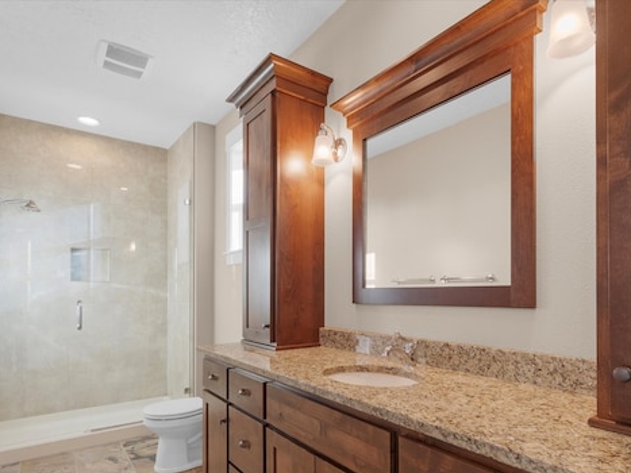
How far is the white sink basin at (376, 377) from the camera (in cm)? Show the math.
Edges: (324, 375), (416, 379)
True size ≈ 37.9 cm
Size in pixels = sqrt((416 - 324)^2 + (379 - 375)^2) = 92 px
Focal length ≈ 400 px
Depth = focal length * true size / size in pixels = 400 * 37.9 / 92 = 164.8 cm
